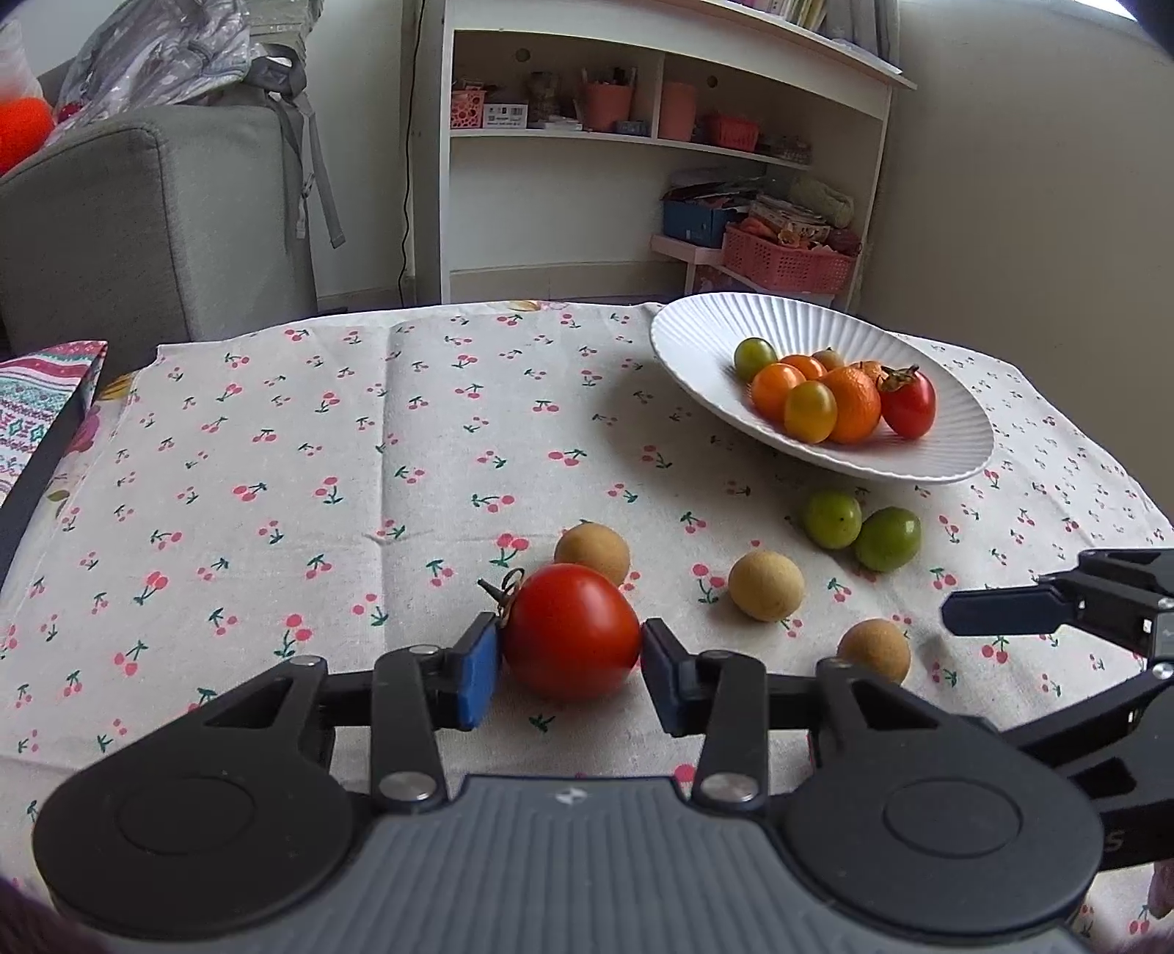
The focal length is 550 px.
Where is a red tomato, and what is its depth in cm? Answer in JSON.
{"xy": [573, 632], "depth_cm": 13.6}
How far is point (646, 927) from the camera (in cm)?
3.9
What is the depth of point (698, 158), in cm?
120.1
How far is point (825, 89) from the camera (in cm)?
77.8
